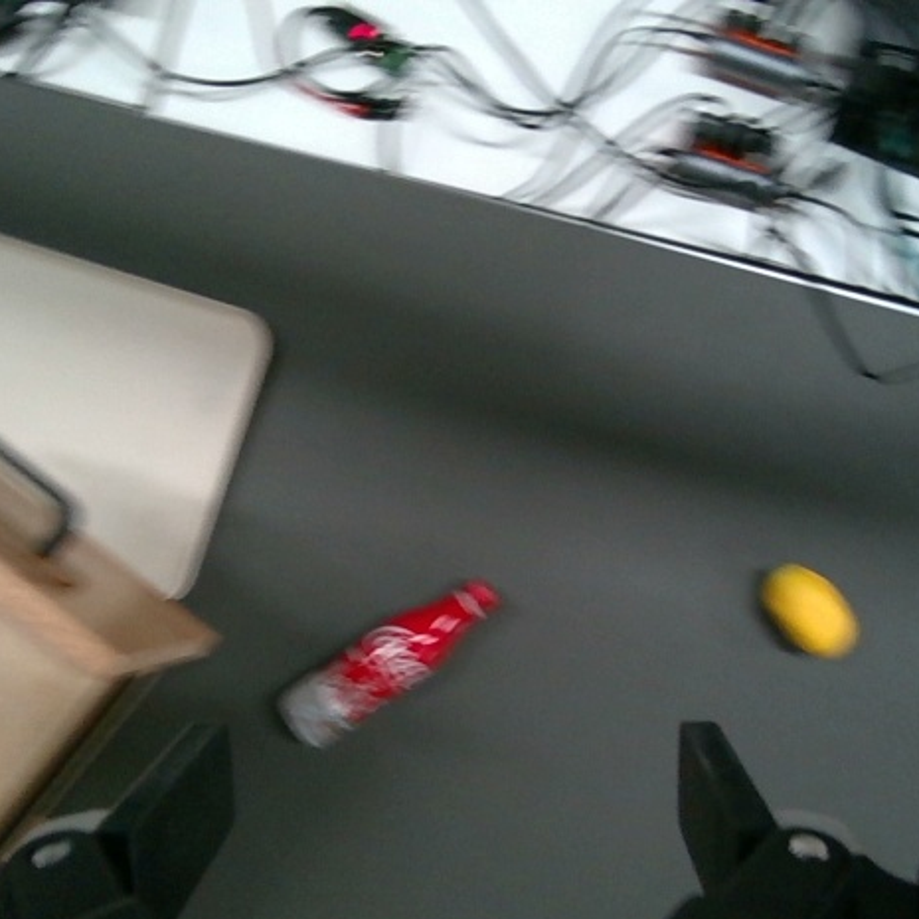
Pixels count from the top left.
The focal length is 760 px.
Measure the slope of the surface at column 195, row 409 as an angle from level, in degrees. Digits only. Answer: 0
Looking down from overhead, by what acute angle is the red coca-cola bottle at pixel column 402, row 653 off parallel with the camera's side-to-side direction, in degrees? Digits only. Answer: 34
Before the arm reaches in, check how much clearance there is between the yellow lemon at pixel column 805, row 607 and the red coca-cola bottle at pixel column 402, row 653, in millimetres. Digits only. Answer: 239
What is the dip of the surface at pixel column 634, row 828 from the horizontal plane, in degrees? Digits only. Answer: 0
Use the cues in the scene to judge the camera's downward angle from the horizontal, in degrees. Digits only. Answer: 85
